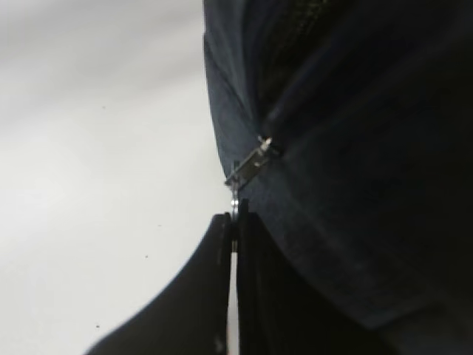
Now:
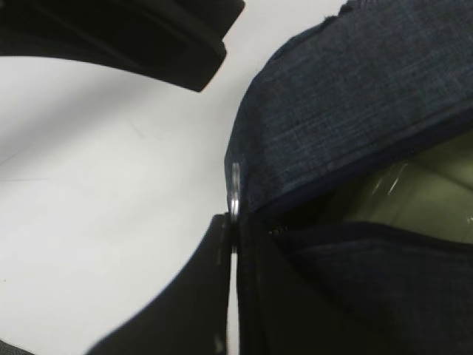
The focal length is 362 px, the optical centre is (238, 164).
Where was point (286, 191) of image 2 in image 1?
moved
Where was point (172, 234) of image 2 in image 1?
[111, 114]
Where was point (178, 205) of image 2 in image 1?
[123, 78]
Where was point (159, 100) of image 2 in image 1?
out of view
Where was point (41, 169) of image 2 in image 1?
out of view
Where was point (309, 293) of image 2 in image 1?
on the gripper
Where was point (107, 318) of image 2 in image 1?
[5, 215]
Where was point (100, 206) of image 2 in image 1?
[12, 72]
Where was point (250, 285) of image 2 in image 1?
on the gripper
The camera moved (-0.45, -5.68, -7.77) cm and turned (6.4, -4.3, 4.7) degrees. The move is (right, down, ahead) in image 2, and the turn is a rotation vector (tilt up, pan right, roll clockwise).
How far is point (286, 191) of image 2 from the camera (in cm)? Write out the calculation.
In image 1: it moved, so can't triangulate
Depth by eye ≈ 12.5 cm
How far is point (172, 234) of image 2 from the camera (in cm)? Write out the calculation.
In image 1: (111, 114)
Lens distortion: small
Without the rotation = (111, 114) rotated by (-6.4, 4.3, -4.7) degrees = (140, 165)
Disparity in y = 165 - 234 = -69 px
Pixels from centre = 165 - 164 = 1 px
Depth = (focal length * move down - pixels from centre * move ahead) / disparity = (362 * (-5.68) - 1 * (-7.77)) / (-69) = (-2056.16 - (-7.77)) / (-69) = -2048.39 / (-69) = 29.7 cm
